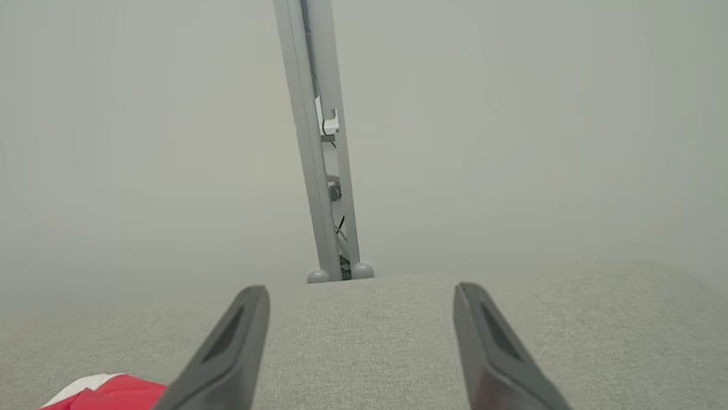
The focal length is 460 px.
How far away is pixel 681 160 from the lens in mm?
737

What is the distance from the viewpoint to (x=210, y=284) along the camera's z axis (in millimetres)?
787

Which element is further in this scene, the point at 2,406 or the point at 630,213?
the point at 630,213

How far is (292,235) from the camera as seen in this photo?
769 millimetres

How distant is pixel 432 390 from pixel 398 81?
49.9 centimetres

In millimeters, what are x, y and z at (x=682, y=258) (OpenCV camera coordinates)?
(550, 93, 791)

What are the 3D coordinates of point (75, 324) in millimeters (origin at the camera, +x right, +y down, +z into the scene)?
(-294, 121, 450)

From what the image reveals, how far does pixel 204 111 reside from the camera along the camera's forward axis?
69.9 centimetres

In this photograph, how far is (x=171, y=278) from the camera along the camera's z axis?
0.78 m

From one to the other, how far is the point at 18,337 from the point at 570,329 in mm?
517

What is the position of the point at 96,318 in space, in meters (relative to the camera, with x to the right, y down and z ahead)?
(-0.277, 0.117, 0.459)

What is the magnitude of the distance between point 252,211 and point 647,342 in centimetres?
57.9

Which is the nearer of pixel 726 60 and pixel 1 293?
pixel 726 60

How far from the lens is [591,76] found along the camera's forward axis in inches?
27.43

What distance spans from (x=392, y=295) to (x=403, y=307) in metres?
0.03

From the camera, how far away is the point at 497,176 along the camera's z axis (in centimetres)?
74.4

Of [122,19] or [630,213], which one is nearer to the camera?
[122,19]

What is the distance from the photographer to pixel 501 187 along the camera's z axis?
0.75 meters

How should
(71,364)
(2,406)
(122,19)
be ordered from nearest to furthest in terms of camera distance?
(2,406) < (71,364) < (122,19)

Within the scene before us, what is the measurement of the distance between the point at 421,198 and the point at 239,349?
2.255 feet

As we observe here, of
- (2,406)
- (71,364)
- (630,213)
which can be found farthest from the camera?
(630,213)

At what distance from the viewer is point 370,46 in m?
0.68

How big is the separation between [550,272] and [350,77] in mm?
402
